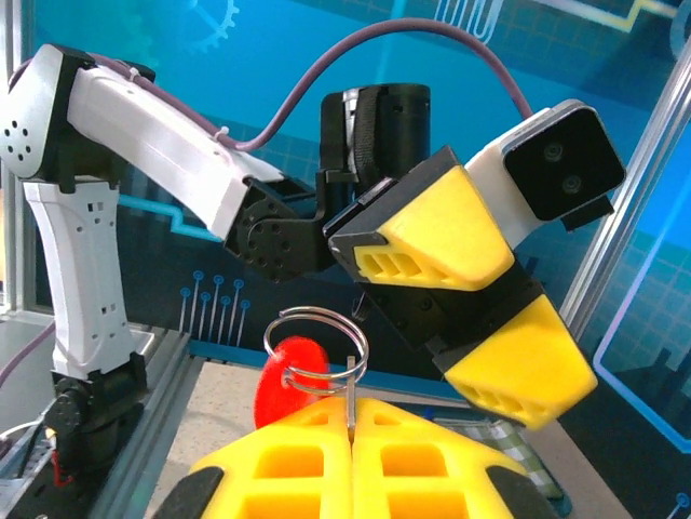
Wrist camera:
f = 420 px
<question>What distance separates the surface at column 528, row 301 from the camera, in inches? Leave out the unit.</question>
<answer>7.6</answer>
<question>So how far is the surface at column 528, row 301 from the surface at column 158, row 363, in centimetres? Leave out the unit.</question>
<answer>66.2</answer>
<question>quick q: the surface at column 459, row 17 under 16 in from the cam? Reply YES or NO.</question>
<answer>NO</answer>
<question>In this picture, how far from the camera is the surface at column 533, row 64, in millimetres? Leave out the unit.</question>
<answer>685</answer>
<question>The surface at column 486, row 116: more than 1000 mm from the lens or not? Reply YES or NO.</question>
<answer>NO</answer>
